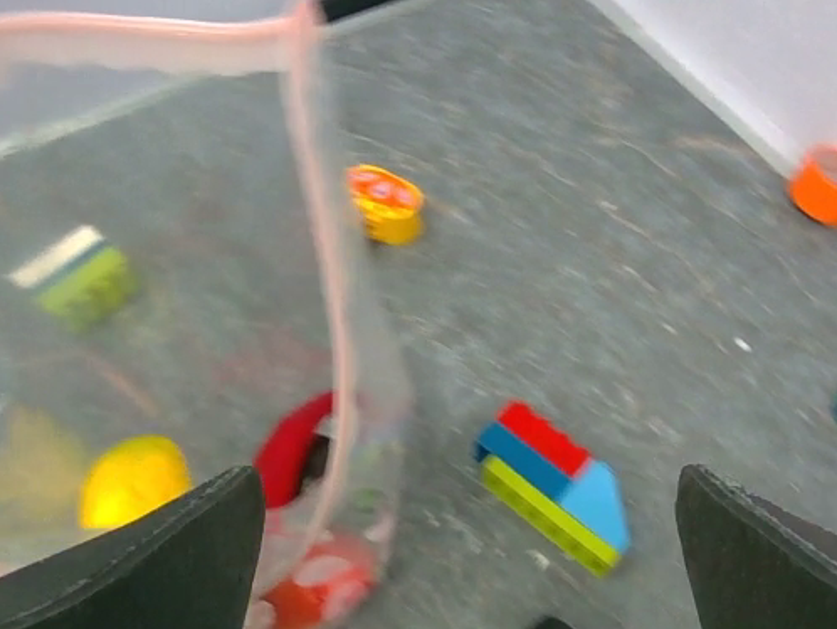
[INFO] the stacked colourful brick near (x=550, y=486) ahead of fingertips along the approach axis (inches): 6
[INFO] the stacked colourful brick near (x=550, y=486) side-to-side offset from the jaws (inches; positive means right): +2
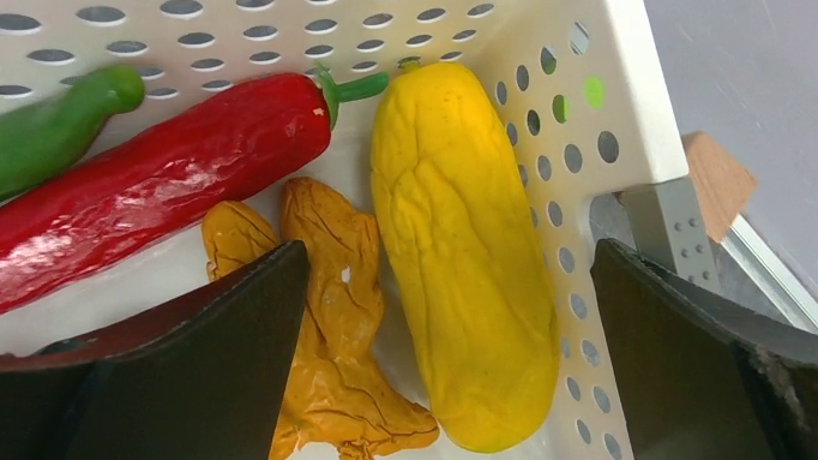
[INFO] the red chili near (x=128, y=202) side-to-side offset from the jaws (inches; count right as positive): -3
